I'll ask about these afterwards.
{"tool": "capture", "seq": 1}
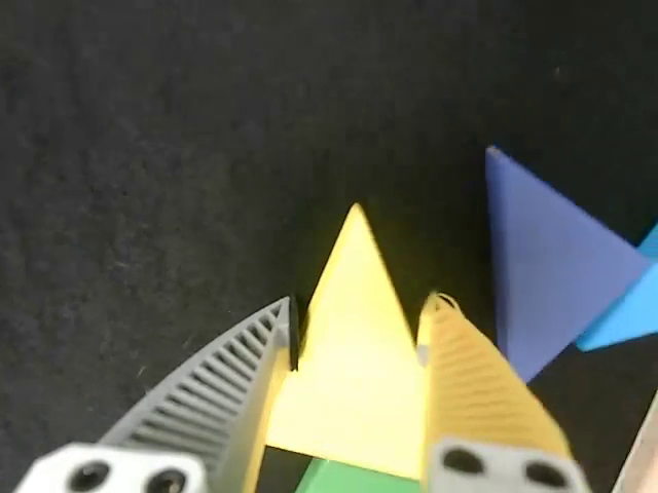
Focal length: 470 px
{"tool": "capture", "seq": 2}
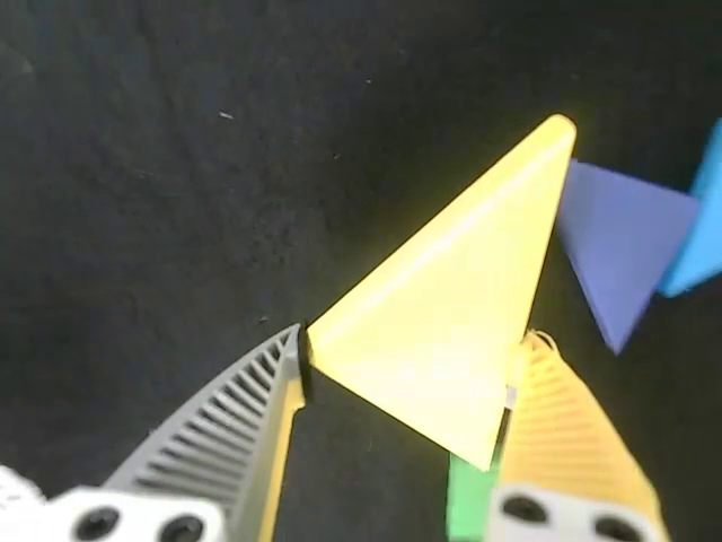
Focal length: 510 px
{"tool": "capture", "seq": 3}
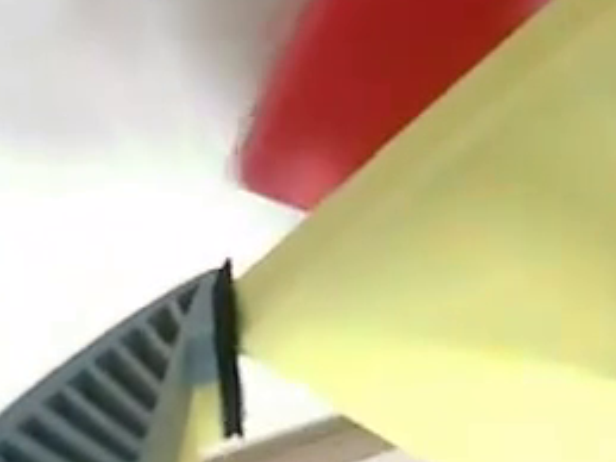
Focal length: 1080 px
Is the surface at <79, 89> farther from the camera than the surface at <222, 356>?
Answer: Yes
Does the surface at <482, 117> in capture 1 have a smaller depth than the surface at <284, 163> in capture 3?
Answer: Yes
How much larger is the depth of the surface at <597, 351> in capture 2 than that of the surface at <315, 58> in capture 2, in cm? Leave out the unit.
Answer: 2.7
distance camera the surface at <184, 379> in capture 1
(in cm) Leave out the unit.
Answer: 9.6
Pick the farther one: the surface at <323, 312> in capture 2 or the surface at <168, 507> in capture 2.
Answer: surface at <323, 312> in capture 2
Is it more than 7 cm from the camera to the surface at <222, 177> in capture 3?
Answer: Yes
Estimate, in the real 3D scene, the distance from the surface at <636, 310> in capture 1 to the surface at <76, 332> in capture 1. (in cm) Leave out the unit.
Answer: 13.5
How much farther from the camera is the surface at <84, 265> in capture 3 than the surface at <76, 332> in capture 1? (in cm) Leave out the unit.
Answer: 3.2
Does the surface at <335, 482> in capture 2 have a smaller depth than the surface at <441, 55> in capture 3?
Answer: No
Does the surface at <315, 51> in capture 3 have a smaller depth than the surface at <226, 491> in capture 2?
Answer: No
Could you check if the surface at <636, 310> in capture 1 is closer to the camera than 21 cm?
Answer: Yes
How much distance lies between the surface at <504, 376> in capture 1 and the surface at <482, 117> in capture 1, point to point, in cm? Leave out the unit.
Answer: 5.3
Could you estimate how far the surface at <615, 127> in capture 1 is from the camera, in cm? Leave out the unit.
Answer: 9.8
